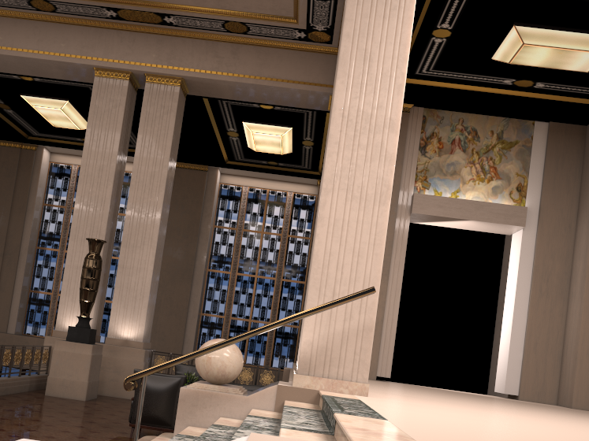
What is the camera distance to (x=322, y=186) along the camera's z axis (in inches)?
277

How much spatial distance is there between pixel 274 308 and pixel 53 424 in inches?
491

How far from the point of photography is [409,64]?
1253 centimetres

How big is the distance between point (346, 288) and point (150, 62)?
869 cm

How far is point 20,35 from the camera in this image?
46.1 feet

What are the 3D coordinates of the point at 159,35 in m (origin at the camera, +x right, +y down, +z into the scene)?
(-2.66, -3.62, 14.06)

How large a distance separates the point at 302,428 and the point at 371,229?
2.96 metres

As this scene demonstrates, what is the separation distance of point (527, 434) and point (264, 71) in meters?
10.4

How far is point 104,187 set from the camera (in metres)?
13.7

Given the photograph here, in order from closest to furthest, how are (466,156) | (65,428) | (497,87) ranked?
(65,428) < (497,87) < (466,156)

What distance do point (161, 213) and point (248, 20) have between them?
3931 mm

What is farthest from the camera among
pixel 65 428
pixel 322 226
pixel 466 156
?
pixel 466 156

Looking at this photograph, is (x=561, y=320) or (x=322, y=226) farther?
(x=561, y=320)

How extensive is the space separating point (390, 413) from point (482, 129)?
1009cm

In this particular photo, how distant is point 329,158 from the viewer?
7.10 meters

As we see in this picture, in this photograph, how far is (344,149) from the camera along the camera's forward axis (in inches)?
280

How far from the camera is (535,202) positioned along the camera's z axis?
13659 millimetres

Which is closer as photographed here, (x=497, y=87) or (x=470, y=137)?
(x=497, y=87)

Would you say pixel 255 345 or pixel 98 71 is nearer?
pixel 98 71

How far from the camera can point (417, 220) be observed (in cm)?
1406

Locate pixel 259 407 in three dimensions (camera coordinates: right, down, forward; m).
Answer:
(-0.34, 1.82, 6.61)

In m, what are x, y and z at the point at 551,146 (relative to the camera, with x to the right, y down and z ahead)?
(4.92, -1.40, 13.82)

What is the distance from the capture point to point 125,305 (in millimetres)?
13233
